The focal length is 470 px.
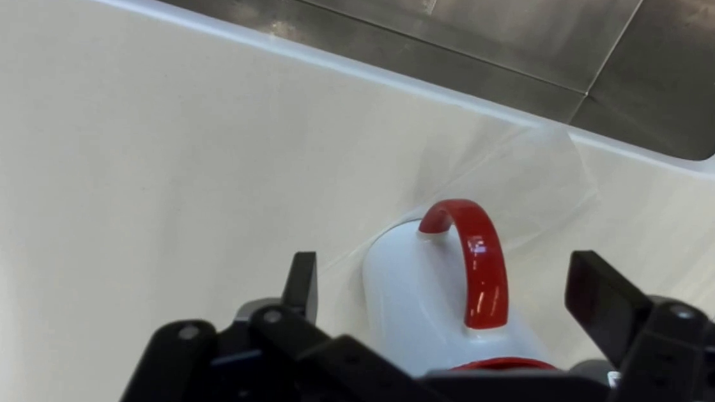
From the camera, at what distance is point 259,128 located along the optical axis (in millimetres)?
233

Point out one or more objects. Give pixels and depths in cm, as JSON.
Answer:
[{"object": "mug cup", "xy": [403, 291], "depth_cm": 23.7}]

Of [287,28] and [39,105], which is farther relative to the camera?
[287,28]

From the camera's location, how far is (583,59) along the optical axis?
0.42 metres

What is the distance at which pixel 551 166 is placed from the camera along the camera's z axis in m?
0.27

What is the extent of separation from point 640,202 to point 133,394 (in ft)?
1.01

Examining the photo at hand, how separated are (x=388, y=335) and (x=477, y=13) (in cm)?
28.4

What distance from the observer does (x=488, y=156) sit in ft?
0.86

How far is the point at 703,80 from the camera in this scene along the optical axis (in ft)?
1.10

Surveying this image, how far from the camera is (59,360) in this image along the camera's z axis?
298mm

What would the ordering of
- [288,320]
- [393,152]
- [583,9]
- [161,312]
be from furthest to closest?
[583,9]
[161,312]
[393,152]
[288,320]

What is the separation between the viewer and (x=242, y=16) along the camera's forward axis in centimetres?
36.0

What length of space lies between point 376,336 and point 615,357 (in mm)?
133

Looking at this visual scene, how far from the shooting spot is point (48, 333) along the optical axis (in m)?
0.28

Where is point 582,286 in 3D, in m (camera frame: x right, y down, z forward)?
(0.072, 0.027, 0.150)

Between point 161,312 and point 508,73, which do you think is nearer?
point 161,312

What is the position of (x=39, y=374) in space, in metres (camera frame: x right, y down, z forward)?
(-0.204, 0.112, 0.302)

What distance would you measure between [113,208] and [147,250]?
0.03m
